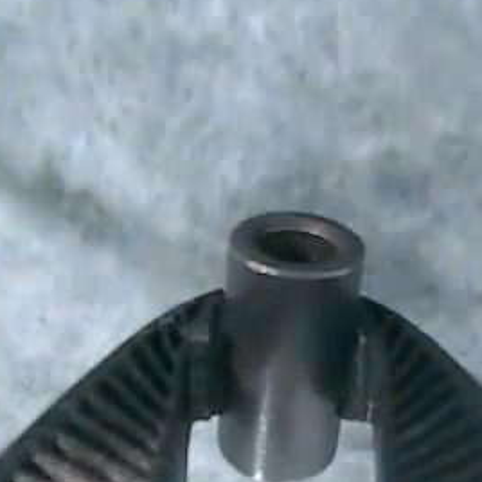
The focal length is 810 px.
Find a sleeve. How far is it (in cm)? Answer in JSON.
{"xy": [285, 387], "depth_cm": 11.0}
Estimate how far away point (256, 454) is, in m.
0.115
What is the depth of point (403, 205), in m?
0.123
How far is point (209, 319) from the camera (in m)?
0.114
